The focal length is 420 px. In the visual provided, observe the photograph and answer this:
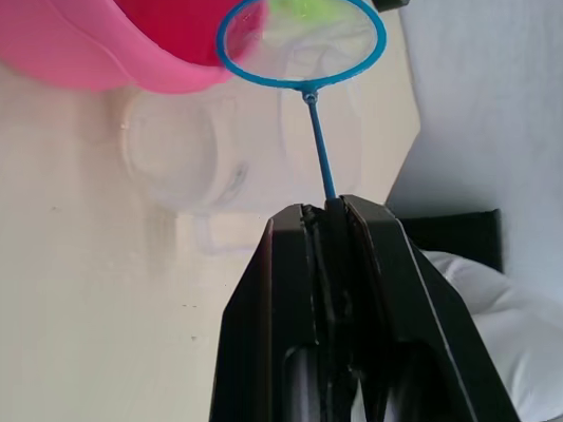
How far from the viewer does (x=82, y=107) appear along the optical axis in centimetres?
20.9

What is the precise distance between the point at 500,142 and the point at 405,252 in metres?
0.86

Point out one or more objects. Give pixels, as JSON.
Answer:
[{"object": "clear plastic measuring cup", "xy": [183, 159]}]

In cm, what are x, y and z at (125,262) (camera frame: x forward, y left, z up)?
(23.1, 8.6, -2.8)

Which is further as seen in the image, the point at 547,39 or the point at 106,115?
the point at 547,39

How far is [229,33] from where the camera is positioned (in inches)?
6.94

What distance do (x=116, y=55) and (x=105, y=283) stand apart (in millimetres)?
125

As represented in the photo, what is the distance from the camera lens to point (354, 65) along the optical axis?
17.2 cm

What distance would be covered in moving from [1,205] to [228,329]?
162 mm

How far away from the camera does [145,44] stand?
14.3 cm

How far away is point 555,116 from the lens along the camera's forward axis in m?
0.73

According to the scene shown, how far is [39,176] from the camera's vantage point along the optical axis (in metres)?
0.19

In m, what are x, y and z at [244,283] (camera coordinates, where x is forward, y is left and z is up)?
(0.068, 0.006, -0.012)

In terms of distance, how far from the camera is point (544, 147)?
76.9 cm

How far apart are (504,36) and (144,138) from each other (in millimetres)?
697

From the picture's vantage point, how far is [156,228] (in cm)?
24.8

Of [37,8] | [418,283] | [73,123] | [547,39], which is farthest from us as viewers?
[547,39]

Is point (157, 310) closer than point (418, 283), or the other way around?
point (418, 283)
